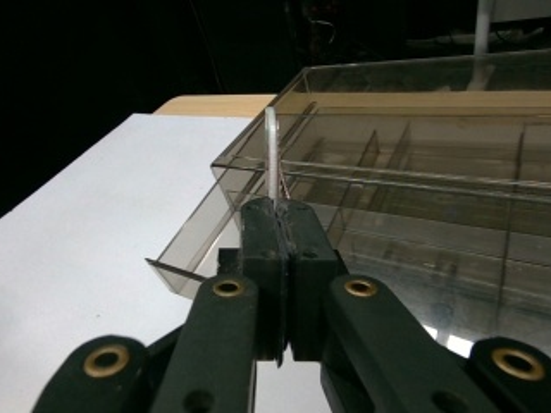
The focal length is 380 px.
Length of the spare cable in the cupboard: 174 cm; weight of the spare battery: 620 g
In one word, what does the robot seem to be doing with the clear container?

opening

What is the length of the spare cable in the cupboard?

174 cm

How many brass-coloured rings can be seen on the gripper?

four

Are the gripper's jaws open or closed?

closed, or nearly so

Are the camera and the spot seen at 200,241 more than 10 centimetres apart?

yes

